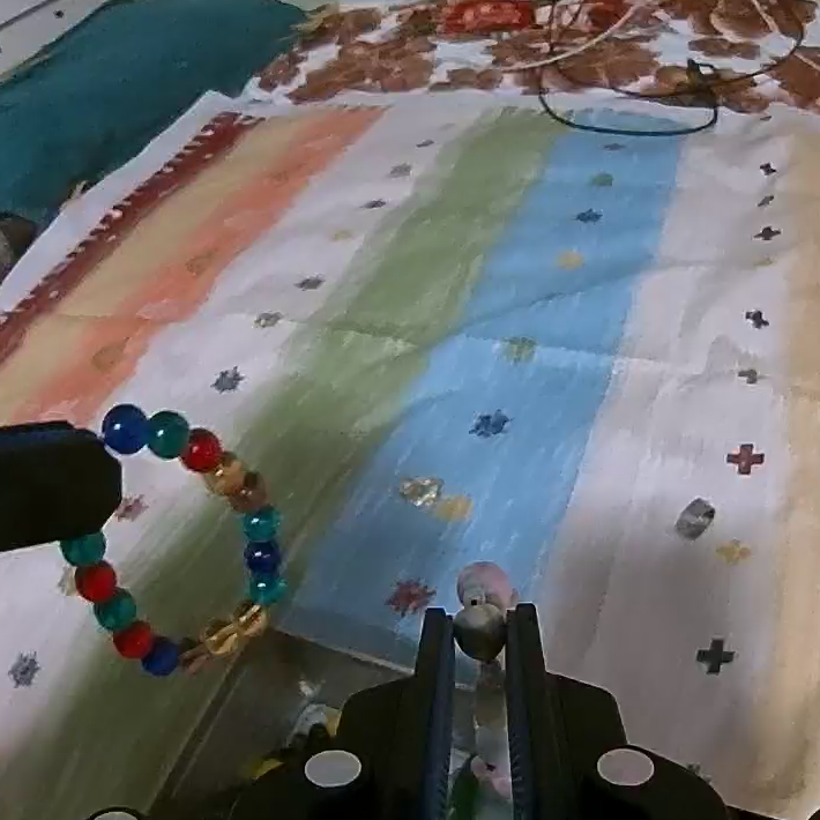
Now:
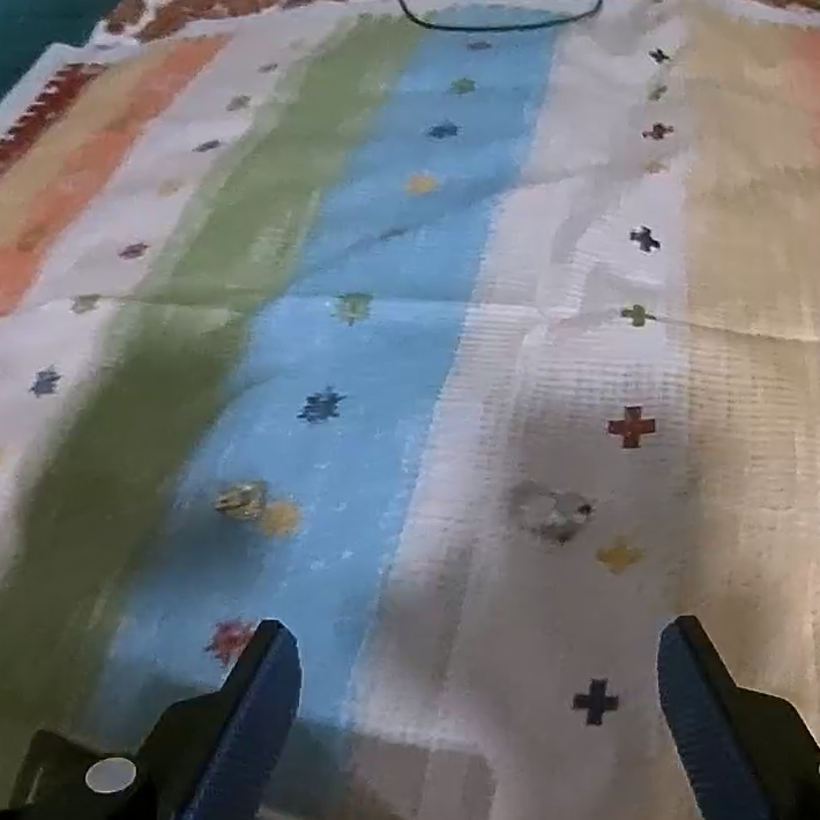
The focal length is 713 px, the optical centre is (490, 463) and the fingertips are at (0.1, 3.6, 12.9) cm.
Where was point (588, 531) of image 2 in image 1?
[710, 531]
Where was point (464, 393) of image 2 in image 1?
[613, 424]
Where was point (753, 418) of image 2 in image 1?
out of view
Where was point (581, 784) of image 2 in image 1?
[702, 720]
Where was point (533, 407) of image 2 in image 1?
[667, 438]
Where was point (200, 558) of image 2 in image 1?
[380, 533]
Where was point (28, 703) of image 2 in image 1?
[201, 637]
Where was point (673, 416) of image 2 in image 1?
[777, 453]
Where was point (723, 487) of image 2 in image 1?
[813, 508]
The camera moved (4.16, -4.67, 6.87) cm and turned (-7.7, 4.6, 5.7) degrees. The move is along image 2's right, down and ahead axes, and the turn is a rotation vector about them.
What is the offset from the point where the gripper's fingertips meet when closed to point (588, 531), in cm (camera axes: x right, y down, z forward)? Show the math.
Match in image 1: (710, 531)
Lens distortion: small
With the camera's turn undone = (710, 531) rotated by (7.7, -4.6, -5.7) degrees = (649, 416)
Shift in y = 416 - 531 = -115 px
Pixels from centre = 416 - 463 = -47 px
Depth = (focal length × move down - pixels from centre × move ahead) / shift = (713 × (-4.67) - (-47) × 6.87) / (-115) = (-3329.71 - (-322.89)) / (-115) = -3006.82 / (-115) = 26.1 cm
Right of the camera = (x - centre x) × depth / focal length = (588 - 490) × 26.1 / 713 = 3.6 cm
Down from the camera = (y - centre y) × depth / focal length = (531 - 463) × 26.1 / 713 = 2.5 cm
Offset = (right, down, depth) - fingertips = (3.6, 2.5, 26.1) - (0.1, 3.6, 12.9) = (3.5, -1.1, 13.2) cm
Between the fingers? no
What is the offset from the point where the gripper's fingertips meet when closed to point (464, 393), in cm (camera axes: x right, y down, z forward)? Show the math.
Match in image 1: (613, 424)
Lens distortion: small
With the camera's turn undone = (613, 424) rotated by (7.7, -4.6, -5.7) degrees = (547, 318)
Shift in x = 547 - 464 = 83 px
Pixels from centre = 547 - 490 = 57 px
Depth = (focal length × move right - pixels from centre × move ahead) / shift = (713 × 4.16 - 57 × 6.87) / 83 = (2966.08 - 391.59) / 83 = 2574.49 / 83 = 31.0 cm
Right of the camera = (x - centre x) × depth / focal length = (464 - 490) × 31.0 / 713 = -1.1 cm
Down from the camera = (y - centre y) × depth / focal length = (393 - 463) × 31.0 / 713 = -3.0 cm
Offset = (right, down, depth) - fingertips = (-1.1, -3.0, 31.0) - (0.1, 3.6, 12.9) = (-1.2, -6.6, 18.1) cm
Between the fingers? no
